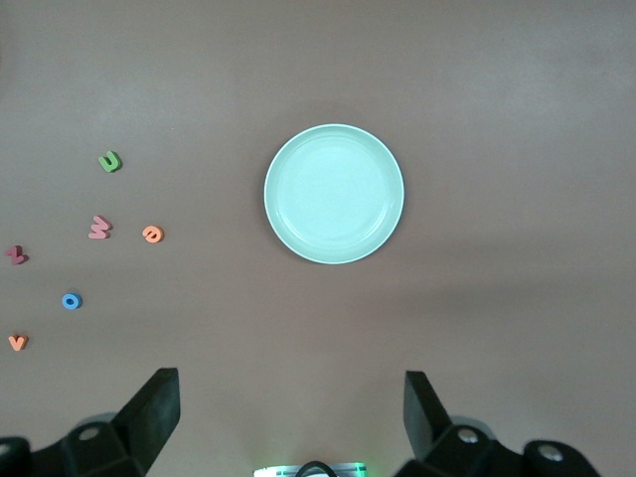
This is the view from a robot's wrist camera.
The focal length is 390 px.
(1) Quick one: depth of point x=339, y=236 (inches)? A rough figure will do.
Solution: 23 in
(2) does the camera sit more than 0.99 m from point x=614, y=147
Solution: nope
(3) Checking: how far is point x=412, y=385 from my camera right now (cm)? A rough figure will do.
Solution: 13 cm
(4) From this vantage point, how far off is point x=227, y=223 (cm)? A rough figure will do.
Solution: 57 cm
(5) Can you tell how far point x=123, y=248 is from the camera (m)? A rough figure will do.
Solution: 0.58 m
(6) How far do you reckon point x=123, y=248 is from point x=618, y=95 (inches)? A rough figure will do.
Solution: 30 in
